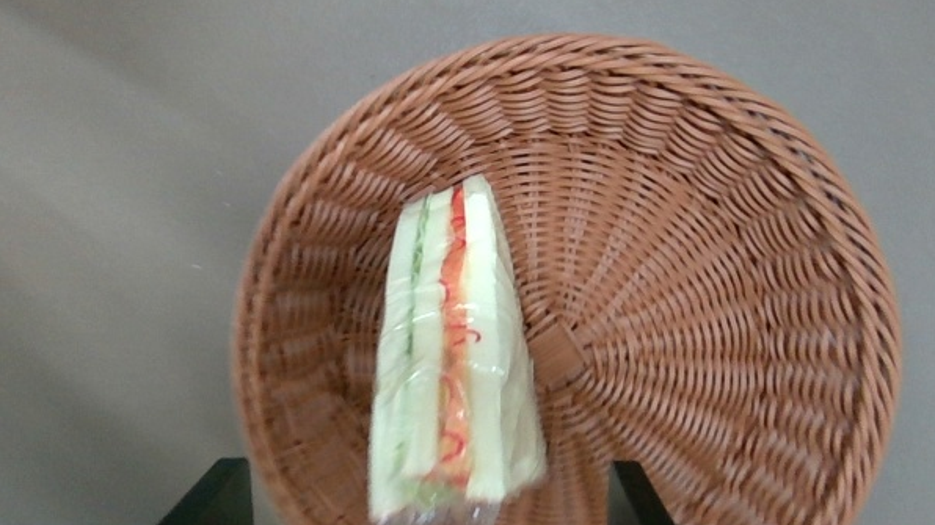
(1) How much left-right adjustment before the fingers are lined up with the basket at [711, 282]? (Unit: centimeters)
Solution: 12.7 cm right
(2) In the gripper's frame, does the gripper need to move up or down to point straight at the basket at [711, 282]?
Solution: up
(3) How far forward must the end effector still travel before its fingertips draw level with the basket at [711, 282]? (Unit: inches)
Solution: 5.5 in
